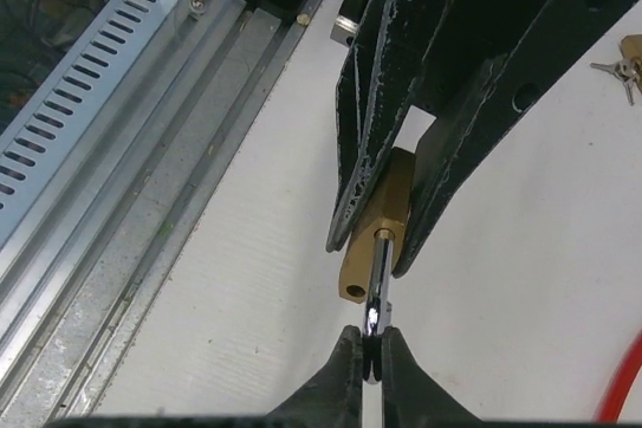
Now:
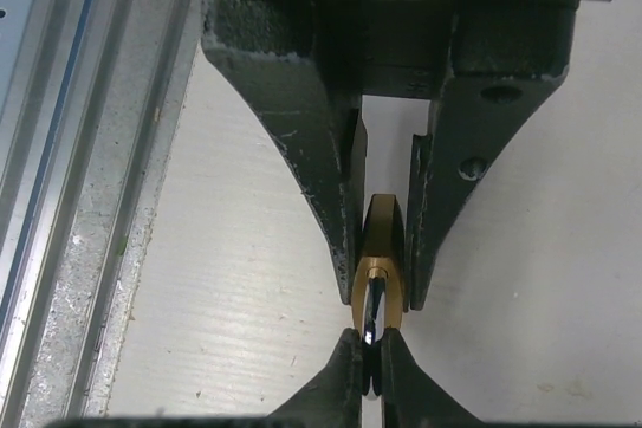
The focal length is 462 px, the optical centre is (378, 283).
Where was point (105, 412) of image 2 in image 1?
[131, 342]
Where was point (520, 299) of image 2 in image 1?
[427, 321]
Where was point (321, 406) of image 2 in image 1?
on the gripper
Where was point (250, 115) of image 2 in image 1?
[283, 171]
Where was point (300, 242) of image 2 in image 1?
[302, 258]
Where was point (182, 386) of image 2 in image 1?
[199, 333]
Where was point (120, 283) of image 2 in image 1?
[163, 253]
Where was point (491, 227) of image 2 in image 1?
[416, 276]
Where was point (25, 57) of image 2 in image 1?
[127, 84]
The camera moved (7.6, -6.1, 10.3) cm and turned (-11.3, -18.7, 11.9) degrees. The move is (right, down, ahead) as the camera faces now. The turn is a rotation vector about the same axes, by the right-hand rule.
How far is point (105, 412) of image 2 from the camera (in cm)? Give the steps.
Match in image 1: (131, 342)
Lens distortion: small
With the camera's turn undone = (131, 342) rotated by (11.3, 18.7, -11.9) degrees = (309, 278)
Parallax in x = 309 − 105 = 204 px
Pixels from centre = 309 − 378 = -69 px
Depth = (focal length × move right − pixels from centre × move ahead) ÷ parallax = (462 × 7.6 − (-69) × 10.3) ÷ 204 = (3511.2 − (-710.7)) ÷ 204 = 4221.9 ÷ 204 = 20.7 cm
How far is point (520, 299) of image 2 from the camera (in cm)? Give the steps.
Match in image 1: (427, 321)
Lens distortion: small
With the camera's turn undone = (427, 321) rotated by (11.3, 18.7, -11.9) degrees = (589, 200)
Parallax in y = 200 − 299 = -99 px
Pixels from centre = 200 − 283 = -83 px
Depth = (focal length × move down − pixels from centre × move ahead) ÷ parallax = (462 × (-6.1) − (-83) × 10.3) ÷ (-99) = (-2818.2 − (-854.9)) ÷ (-99) = -1963.3 ÷ (-99) = 19.8 cm
